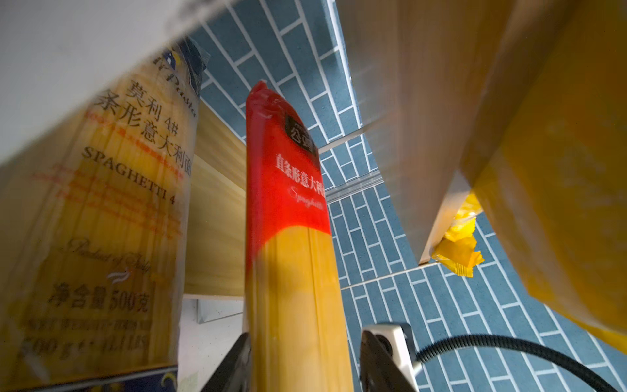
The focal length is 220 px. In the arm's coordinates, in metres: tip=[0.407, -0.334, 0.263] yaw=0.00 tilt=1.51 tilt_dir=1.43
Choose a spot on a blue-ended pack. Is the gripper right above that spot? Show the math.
Blue-ended pack: pixel (95, 203)
Going straight down, the gripper lands at: (302, 342)
Error right in the picture ≈ -0.078 m
Error up in the picture ≈ 0.034 m
Picture right, in the arm's axes = (cos(yaw), sin(yaw)) = (cos(0.00), sin(0.00)) = (1.000, 0.000)
Picture up, in the arm's axes = (-sin(yaw), cos(yaw)) = (0.000, 1.000)
Move = error right * picture right + error up * picture up = -0.078 * (1.000, 0.000) + 0.034 * (0.000, 1.000) = (-0.078, 0.034) m
Target = tip + move = (0.407, -0.334) + (-0.078, 0.034) = (0.329, -0.300) m
Distance to move = sqrt((-0.078)^2 + 0.034^2) = 0.085 m
Lined up (within 0.02 m)? 0.085 >= 0.02, so no
